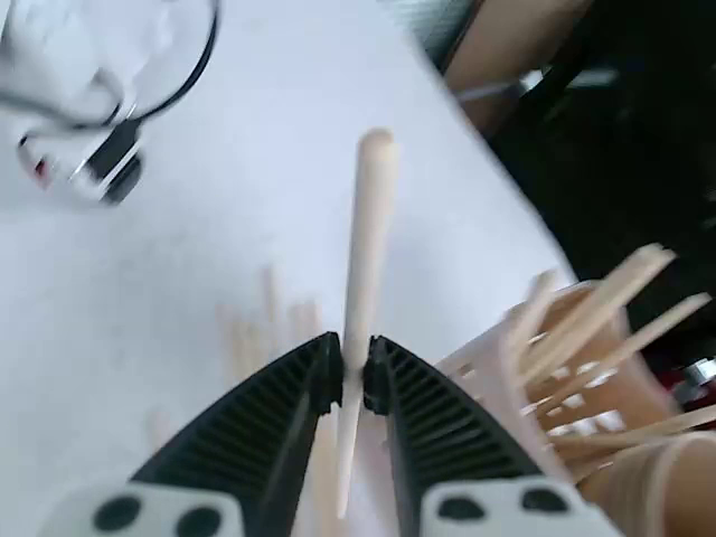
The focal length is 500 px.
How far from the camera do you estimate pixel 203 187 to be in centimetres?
34.5

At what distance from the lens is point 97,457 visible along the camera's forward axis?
0.266 m

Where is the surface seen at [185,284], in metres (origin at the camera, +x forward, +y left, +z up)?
(0.313, 0.113, -0.010)

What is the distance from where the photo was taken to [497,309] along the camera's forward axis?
0.400 metres

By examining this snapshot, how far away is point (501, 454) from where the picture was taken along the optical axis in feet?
0.295

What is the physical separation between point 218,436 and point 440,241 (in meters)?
0.325

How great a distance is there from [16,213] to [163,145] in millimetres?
98

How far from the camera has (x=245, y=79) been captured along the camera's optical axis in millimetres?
394

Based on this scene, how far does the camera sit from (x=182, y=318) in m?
0.304

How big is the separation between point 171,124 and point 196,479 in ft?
1.064

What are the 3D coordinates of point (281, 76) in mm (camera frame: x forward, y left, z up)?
(408, 70, 155)

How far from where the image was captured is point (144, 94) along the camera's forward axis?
14.14 inches

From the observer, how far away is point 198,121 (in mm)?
365

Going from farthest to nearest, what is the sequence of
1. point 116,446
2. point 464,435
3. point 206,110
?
1. point 206,110
2. point 116,446
3. point 464,435

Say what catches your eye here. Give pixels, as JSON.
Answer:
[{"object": "held chopstick", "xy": [369, 223]}]

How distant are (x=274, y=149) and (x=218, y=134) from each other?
4.1cm

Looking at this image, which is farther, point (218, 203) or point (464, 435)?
point (218, 203)
